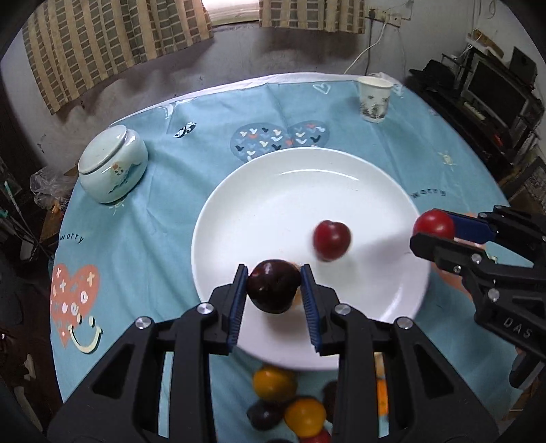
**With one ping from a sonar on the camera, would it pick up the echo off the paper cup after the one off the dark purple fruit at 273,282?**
Yes.

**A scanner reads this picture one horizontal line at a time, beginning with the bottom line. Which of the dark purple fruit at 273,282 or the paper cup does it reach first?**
The dark purple fruit.

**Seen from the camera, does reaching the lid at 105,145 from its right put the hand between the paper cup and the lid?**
Yes.

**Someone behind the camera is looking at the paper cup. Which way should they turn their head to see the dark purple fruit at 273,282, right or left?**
Left.

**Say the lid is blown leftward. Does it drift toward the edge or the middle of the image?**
The edge.

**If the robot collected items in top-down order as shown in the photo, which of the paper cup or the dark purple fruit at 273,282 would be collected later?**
The dark purple fruit.

